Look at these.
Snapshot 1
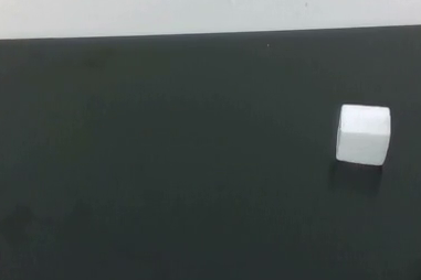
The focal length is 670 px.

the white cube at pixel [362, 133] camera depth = 18.1 inches.
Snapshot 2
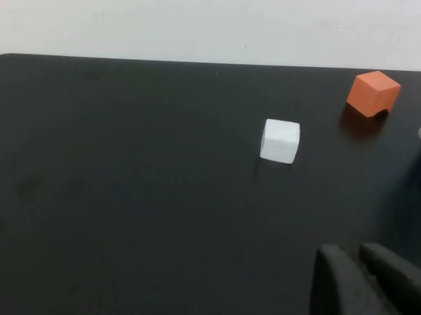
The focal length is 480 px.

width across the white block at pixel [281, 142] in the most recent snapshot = 1.4 inches.
